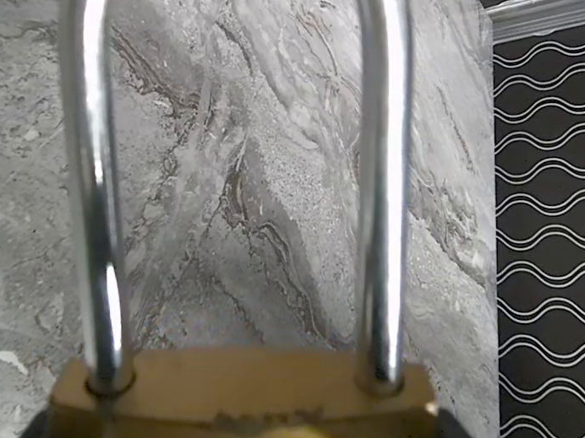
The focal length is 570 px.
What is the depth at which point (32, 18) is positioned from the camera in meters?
0.21

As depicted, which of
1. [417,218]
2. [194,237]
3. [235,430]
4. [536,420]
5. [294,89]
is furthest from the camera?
[536,420]

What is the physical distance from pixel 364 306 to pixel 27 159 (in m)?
0.17

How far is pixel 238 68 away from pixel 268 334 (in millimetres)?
144

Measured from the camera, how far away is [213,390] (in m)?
0.09

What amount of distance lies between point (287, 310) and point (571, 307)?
0.47 meters

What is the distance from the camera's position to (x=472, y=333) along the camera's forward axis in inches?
24.38

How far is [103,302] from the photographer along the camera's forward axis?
0.275 ft

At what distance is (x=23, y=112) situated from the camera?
0.692 ft

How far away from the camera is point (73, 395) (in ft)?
0.28

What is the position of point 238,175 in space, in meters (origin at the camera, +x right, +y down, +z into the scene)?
(-0.032, -0.025, 0.319)

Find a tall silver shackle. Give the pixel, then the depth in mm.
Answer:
(237, 1), 321 mm

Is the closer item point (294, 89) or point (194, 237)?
point (194, 237)

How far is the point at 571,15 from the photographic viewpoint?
765 millimetres

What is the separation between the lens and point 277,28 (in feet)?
1.16

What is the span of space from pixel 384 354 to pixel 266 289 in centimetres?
25.2

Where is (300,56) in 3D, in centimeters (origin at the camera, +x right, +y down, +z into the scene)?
(0.4, -10.5, 37.6)

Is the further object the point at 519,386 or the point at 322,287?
the point at 519,386
